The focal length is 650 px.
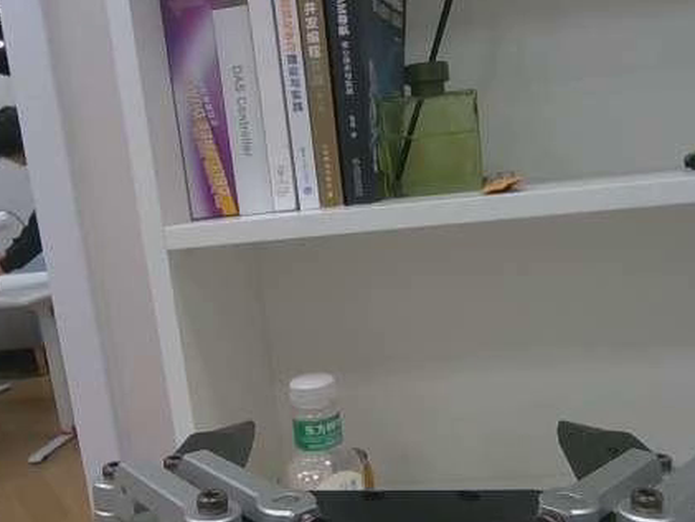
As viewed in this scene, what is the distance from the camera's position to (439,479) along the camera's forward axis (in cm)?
75.3

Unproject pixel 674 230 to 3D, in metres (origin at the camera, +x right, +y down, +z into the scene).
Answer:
(0.350, -0.033, 0.680)

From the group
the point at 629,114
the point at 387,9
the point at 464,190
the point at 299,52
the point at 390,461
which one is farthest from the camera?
the point at 390,461

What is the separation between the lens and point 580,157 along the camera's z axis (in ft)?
2.241

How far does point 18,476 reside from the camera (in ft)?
9.046

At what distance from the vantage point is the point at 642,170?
0.669m

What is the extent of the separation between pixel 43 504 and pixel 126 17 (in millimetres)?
2482

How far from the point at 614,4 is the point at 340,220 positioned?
1.309 feet

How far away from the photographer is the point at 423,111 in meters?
0.577

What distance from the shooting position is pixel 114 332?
795 mm

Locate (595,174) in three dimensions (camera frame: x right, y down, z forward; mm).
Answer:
(263, -92, 682)

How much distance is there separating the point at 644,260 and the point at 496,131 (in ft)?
0.698

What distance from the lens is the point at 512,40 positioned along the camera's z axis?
67.6 centimetres

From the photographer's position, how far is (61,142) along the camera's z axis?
0.759 m

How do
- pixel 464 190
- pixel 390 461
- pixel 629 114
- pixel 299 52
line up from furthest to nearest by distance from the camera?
1. pixel 390 461
2. pixel 629 114
3. pixel 464 190
4. pixel 299 52

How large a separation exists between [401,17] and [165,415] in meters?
0.534

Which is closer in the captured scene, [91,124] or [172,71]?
[172,71]

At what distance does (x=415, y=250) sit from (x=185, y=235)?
0.968ft

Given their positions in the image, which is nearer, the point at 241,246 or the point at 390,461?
the point at 241,246

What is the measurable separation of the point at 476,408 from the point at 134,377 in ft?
1.357

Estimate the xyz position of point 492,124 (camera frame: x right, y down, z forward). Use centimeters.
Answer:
(15.5, -14.5, 69.1)

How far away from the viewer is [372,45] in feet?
1.848
